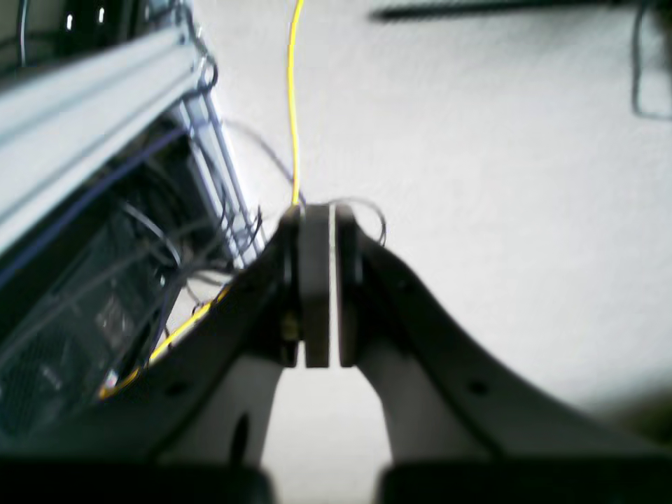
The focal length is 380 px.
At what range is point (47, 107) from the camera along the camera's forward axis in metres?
0.235

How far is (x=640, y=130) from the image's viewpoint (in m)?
0.626

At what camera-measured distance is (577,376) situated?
40.15 inches

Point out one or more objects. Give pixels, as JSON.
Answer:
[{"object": "yellow cable", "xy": [292, 104]}]

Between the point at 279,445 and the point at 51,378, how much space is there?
2.817ft

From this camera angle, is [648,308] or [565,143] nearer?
[565,143]

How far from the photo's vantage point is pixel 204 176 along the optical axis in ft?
1.944

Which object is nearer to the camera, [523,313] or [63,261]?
[63,261]

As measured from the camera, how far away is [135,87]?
329 millimetres

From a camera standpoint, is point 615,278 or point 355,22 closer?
point 355,22

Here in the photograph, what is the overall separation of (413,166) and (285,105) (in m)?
0.229

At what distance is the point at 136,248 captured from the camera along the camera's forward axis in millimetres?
573

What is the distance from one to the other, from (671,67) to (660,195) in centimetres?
23.5

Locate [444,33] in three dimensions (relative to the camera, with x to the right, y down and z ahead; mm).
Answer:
(148, -299, 527)

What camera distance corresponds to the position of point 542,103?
59.2 centimetres

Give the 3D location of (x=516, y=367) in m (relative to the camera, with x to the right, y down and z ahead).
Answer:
(0.458, 0.295, 0.981)

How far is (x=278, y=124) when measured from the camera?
587mm

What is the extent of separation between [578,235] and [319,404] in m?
0.726
